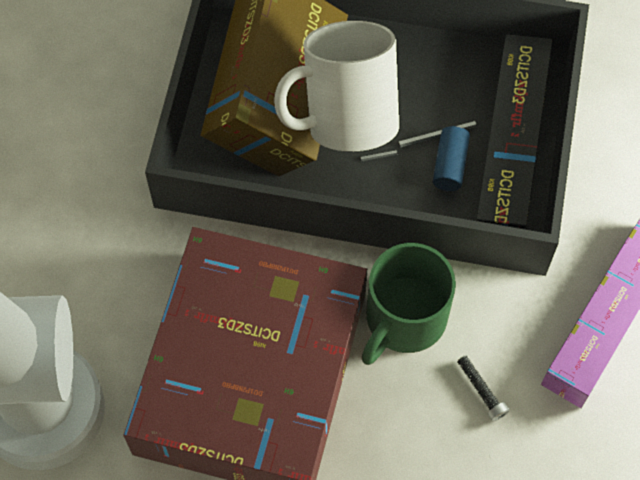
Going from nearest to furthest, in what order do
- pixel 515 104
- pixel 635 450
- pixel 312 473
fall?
pixel 312 473 → pixel 635 450 → pixel 515 104

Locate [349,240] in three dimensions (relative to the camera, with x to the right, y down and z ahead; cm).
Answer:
(2.8, 0.0, 128.1)

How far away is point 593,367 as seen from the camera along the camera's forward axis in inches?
46.97

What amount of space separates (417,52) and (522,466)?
1.431 feet

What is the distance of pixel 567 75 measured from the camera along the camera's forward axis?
1325 mm

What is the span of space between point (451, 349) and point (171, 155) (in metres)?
0.327

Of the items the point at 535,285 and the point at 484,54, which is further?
the point at 484,54

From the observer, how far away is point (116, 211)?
129.7cm

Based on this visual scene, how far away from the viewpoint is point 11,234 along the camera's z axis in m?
1.286

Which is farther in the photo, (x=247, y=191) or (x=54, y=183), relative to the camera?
(x=54, y=183)

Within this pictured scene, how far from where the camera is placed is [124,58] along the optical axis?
136.8cm

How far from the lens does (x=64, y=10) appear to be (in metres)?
1.392

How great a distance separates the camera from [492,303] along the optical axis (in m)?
1.258

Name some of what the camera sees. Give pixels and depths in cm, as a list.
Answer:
- bolt (483, 389): 120.9 cm
- cylinder (451, 158): 128.6 cm

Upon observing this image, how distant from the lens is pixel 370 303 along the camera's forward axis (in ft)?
3.929

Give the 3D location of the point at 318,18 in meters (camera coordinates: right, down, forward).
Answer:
(-0.001, -0.215, 1.306)

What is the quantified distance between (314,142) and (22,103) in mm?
306

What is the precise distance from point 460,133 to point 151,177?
30.0 cm
